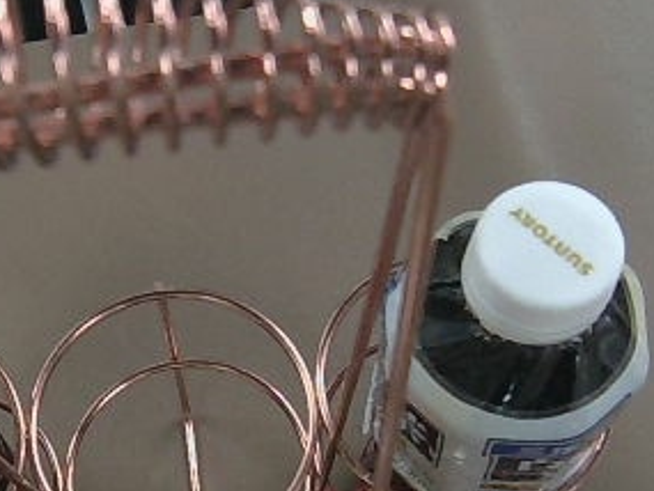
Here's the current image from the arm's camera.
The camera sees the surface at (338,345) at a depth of 45 cm.
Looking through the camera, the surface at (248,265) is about 47 cm away.
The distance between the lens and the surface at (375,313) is 22 cm.
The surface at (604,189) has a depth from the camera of 49 cm.
